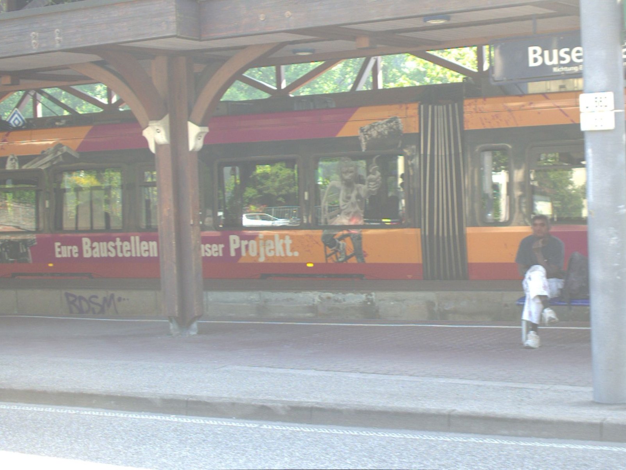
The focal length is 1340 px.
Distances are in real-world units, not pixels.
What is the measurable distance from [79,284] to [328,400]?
1497 cm

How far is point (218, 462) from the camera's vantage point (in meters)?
8.23

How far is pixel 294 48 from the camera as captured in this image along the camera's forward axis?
46.3ft

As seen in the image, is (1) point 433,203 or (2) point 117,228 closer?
(1) point 433,203

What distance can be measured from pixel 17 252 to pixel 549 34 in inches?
626

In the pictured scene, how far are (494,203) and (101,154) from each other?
8238 millimetres

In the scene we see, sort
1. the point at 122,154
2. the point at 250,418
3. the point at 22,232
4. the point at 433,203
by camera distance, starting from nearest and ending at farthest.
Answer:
the point at 250,418 → the point at 433,203 → the point at 122,154 → the point at 22,232

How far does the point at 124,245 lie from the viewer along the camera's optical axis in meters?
25.4

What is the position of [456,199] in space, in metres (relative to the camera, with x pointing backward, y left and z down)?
(-21.72, -2.32, -0.57)

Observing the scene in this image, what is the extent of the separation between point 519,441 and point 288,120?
15313 mm

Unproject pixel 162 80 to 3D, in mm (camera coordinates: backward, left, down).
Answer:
(-14963, 1677, -1712)

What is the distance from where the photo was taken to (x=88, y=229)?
25879 mm

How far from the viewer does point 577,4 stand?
10.7m

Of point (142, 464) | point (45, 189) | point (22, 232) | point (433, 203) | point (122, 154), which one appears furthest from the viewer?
point (45, 189)

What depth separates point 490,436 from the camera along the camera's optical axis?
8.61 m

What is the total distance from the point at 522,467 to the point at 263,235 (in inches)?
637

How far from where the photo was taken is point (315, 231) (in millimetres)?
23113

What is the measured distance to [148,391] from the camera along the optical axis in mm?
10522

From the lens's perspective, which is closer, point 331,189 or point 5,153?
point 331,189

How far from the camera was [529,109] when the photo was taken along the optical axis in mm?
21013

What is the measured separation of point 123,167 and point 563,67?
1430cm

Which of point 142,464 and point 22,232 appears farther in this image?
point 22,232

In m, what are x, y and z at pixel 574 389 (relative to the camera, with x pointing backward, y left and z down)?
(-10.25, -2.00, 1.18)
